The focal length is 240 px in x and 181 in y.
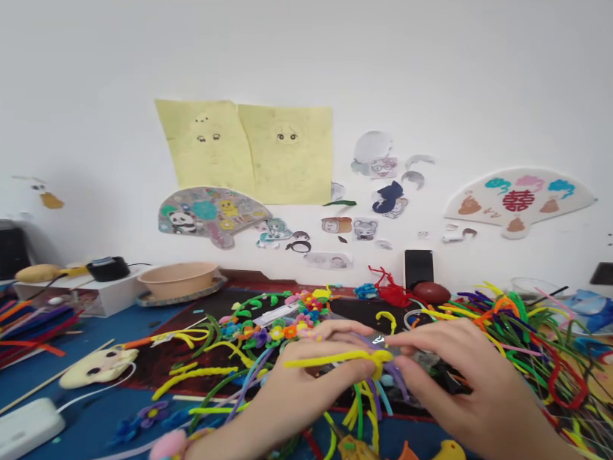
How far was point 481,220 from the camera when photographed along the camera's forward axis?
531 mm

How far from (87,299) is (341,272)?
0.652 metres

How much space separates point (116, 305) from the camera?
64.2cm

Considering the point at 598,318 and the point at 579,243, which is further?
the point at 579,243

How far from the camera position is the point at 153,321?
58.4 cm

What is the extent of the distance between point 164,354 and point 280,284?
32.8 centimetres

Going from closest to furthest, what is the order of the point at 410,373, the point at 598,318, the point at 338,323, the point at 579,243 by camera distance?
the point at 410,373 → the point at 338,323 → the point at 598,318 → the point at 579,243

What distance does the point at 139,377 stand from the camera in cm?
42.3

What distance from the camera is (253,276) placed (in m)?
0.759

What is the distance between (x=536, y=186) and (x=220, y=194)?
78.4 cm

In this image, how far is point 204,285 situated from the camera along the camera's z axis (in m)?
0.680

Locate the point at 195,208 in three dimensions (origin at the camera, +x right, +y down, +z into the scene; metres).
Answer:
(-0.295, -0.077, 0.709)

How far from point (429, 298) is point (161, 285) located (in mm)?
656

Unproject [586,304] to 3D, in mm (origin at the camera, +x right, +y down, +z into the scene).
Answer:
(640, 227, 444)

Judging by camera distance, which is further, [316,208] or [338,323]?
[316,208]

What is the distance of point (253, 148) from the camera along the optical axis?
1.977 ft

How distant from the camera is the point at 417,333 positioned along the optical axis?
166 mm

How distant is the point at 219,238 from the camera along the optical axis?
731mm

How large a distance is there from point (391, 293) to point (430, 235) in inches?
8.77

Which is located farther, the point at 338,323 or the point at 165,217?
the point at 165,217

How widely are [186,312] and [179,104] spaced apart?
629 millimetres

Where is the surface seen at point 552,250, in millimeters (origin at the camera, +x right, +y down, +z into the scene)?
(640, 72, 522)

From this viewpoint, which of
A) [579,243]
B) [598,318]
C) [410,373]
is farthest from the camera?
[579,243]
